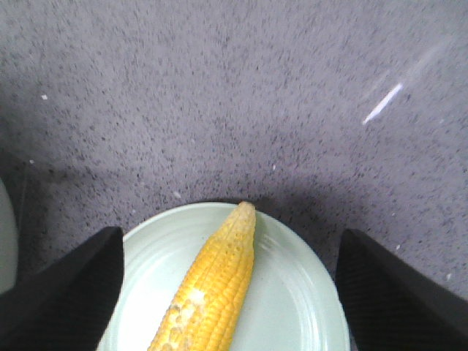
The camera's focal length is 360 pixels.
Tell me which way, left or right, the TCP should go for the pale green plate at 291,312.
right
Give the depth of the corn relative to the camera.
about 0.244 meters
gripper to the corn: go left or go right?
left
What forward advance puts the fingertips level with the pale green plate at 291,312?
about 0.113 meters
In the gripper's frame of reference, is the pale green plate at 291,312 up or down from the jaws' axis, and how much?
down: 0.130 meters
